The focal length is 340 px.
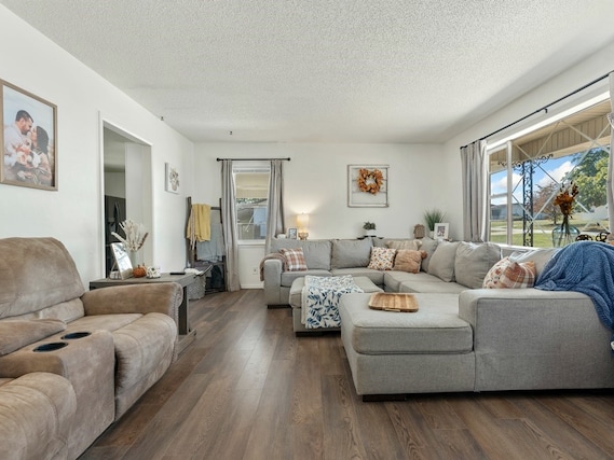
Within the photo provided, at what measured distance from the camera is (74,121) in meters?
2.90

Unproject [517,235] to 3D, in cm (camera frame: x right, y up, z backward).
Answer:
(250, -6, -393)

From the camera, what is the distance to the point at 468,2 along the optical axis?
83.9 inches

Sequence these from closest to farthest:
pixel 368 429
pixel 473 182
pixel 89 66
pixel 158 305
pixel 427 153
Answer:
pixel 368 429
pixel 158 305
pixel 89 66
pixel 473 182
pixel 427 153

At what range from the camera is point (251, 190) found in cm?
600

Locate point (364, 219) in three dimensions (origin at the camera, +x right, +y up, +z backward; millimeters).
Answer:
(1002, 189, -5859)

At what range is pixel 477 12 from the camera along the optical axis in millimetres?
2221

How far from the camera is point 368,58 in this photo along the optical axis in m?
2.86

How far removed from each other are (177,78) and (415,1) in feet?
7.40

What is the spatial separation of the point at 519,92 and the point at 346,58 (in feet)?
6.69

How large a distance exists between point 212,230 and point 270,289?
183 cm

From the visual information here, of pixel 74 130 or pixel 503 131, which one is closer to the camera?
pixel 74 130

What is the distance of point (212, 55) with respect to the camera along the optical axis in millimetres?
2851

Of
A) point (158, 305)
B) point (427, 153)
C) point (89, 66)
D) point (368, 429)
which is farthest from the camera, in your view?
point (427, 153)

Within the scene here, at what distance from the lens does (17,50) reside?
2354mm

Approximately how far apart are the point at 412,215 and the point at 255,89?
140 inches

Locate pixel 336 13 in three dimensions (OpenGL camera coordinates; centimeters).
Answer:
(20, 146, -227)

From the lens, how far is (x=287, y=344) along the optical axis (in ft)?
10.1

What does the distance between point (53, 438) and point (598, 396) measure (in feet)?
9.27

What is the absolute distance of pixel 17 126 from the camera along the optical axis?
91.0 inches

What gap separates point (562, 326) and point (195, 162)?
548cm

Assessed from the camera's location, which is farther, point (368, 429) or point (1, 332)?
point (368, 429)

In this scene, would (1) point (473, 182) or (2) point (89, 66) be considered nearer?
(2) point (89, 66)
